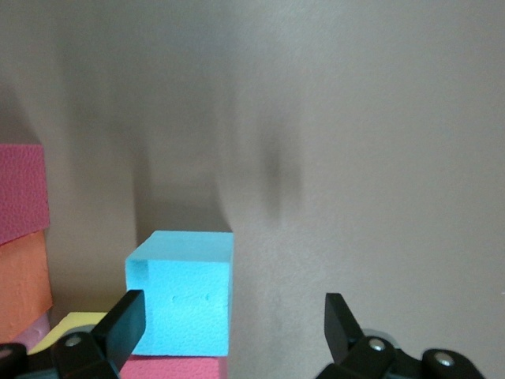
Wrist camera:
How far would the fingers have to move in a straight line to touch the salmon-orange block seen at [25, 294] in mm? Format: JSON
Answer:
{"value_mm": 152}
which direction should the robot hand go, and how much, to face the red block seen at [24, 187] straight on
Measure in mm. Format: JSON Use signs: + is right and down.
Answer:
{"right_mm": -141, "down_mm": -62}
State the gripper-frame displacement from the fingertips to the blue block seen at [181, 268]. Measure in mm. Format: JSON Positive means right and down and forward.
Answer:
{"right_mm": -29, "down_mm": -21, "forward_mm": 2}
